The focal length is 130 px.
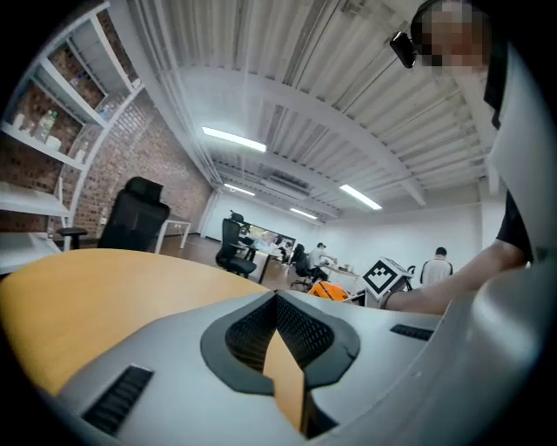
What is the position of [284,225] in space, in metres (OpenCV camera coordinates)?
(0.256, 0.174, 5.426)

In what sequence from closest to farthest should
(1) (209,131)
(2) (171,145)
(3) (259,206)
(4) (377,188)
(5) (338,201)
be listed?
(1) (209,131) < (2) (171,145) < (4) (377,188) < (5) (338,201) < (3) (259,206)

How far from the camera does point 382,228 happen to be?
2985 mm

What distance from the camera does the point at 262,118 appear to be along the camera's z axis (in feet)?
6.246

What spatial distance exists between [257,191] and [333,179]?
2.920m

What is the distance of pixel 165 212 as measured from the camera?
2.604ft

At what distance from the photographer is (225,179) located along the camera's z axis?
482.3 centimetres

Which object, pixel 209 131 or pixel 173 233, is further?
pixel 173 233

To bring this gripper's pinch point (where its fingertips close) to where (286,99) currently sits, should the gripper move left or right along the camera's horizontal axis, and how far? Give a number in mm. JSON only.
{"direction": "right", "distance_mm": 99}

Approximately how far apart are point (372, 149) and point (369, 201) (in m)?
1.190

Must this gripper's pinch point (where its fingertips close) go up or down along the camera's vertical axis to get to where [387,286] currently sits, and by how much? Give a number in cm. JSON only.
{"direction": "down", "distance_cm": 5.6}

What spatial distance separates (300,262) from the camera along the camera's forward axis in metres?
2.721

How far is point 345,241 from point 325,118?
12.584 feet

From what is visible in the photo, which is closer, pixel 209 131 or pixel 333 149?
pixel 209 131

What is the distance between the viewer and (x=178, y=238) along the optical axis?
3300 mm

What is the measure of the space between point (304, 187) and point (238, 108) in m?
2.888

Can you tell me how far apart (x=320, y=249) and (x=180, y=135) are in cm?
401.3

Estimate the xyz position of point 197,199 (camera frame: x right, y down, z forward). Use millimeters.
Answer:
(-2828, -747, 4215)

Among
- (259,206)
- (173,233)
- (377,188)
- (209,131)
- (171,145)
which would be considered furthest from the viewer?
(259,206)

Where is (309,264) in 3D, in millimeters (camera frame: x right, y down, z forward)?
(730, 1010, 2927)

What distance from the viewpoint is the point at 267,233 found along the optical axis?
18.606 ft

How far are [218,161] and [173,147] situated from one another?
5.949ft

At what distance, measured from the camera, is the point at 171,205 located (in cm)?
280.0

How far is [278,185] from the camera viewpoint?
374.2 centimetres

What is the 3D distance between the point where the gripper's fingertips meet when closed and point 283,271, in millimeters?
4399

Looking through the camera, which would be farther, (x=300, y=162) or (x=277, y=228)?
(x=277, y=228)

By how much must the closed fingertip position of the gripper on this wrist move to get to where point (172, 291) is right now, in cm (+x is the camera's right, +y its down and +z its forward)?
(-36.1, 18.4, 23.1)
